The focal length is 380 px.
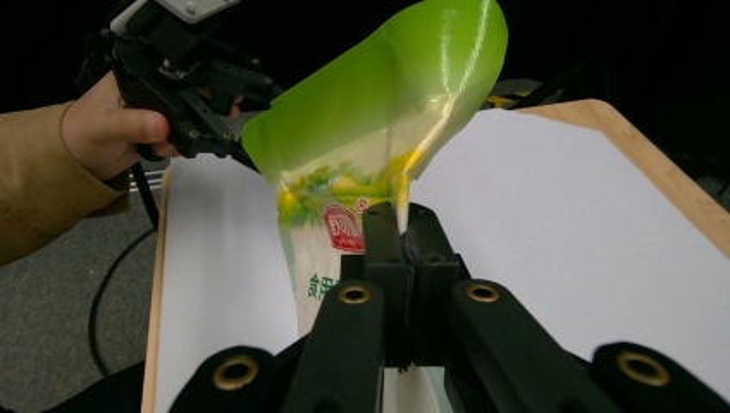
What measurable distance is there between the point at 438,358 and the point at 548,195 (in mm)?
366

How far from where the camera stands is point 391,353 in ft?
0.268

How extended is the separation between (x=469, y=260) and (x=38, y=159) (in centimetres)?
34.8

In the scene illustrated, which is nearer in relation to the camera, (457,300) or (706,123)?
(457,300)

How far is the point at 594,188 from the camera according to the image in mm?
406

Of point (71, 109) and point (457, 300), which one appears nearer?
point (457, 300)

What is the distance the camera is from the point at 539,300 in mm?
320

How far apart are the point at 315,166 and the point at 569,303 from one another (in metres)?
0.273

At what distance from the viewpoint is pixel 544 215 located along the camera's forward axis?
1.243 feet

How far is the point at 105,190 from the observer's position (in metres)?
0.291

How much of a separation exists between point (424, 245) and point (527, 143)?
1.357 ft

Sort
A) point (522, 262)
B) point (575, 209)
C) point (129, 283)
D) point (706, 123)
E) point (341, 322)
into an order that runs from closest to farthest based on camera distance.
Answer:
point (341, 322) < point (522, 262) < point (575, 209) < point (129, 283) < point (706, 123)

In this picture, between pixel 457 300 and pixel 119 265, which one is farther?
pixel 119 265

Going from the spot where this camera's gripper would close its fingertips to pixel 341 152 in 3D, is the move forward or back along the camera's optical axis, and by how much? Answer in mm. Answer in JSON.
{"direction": "forward", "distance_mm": 30}

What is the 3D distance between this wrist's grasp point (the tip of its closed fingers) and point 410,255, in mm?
28

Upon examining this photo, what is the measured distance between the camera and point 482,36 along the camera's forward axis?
0.313 feet

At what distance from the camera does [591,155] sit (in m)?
0.440

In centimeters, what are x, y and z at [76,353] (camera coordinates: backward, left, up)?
(-95.8, 74.2, -38.1)

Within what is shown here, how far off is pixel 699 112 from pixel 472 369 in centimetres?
170.9

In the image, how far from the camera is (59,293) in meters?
1.055

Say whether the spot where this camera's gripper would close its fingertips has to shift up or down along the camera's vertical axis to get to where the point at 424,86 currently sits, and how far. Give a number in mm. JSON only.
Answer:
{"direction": "up", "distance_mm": 39}

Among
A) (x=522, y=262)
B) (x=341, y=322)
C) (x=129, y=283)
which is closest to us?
(x=341, y=322)

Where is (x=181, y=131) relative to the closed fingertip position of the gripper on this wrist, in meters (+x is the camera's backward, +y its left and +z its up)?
(-0.132, 0.128, 0.055)

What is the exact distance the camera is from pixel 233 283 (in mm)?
319

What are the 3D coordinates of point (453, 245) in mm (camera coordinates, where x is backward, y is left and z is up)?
(-352, -84, -37)

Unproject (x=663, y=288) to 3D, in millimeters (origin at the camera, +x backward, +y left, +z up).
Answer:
(-331, -267, -73)

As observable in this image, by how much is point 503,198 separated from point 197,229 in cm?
30.7
